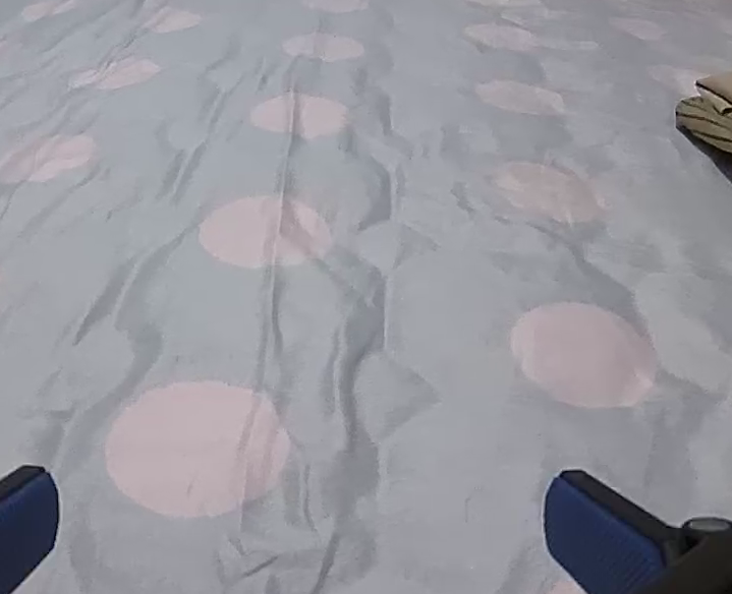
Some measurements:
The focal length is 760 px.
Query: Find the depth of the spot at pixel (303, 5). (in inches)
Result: 28.6 inches
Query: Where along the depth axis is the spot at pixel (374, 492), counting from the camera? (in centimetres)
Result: 27.7 centimetres
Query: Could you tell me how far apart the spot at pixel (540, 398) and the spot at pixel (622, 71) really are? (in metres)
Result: 0.423 metres
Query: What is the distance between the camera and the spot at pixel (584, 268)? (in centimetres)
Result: 39.4 centimetres
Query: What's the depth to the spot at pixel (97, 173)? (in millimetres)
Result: 450 millimetres
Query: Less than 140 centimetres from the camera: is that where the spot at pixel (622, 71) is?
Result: yes
